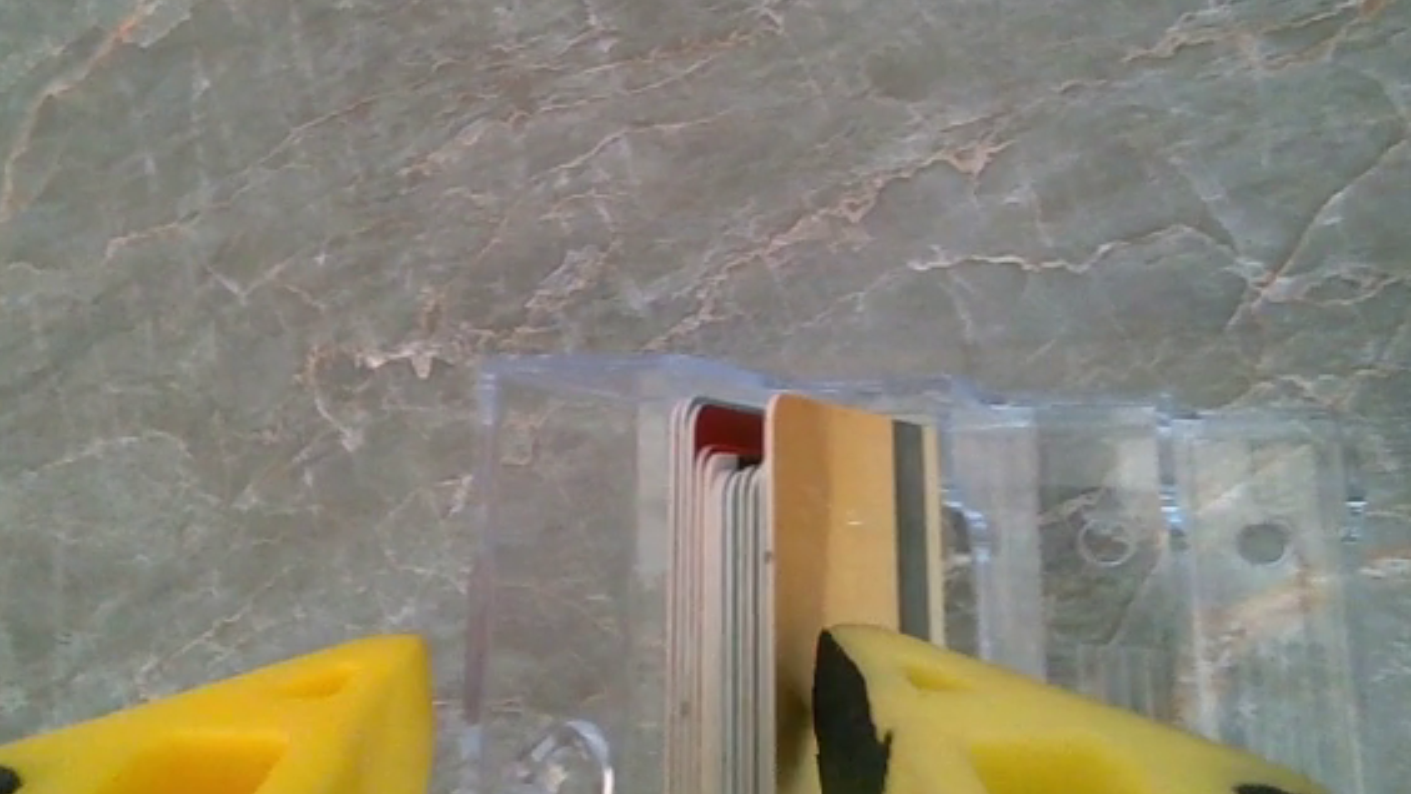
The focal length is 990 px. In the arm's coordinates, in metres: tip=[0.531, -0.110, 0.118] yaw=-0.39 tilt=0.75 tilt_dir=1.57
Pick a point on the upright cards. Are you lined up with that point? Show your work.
Upright cards: pixel (732, 645)
Going straight down, the gripper lands at: (643, 669)
Error right in the image ≈ 0.011 m
Error up in the image ≈ 0.003 m
Image right, in the arm's axes = (cos(yaw), sin(yaw)) = (cos(-0.39), sin(-0.39)) = (0.925, -0.380)
Image up, in the arm's axes = (-sin(yaw), cos(yaw)) = (0.380, 0.925)
Move = error right × image right + error up × image up = 0.011 × (0.925, -0.380) + 0.003 × (0.380, 0.925) = (0.011, -0.001) m
Target = tip + move = (0.531, -0.110) + (0.011, -0.001) = (0.542, -0.111) m
Length of the move = √(0.011² + (-0.001)²) = 0.011 m
Lined up (within 0.02 m)? 0.011 < 0.02, so yes
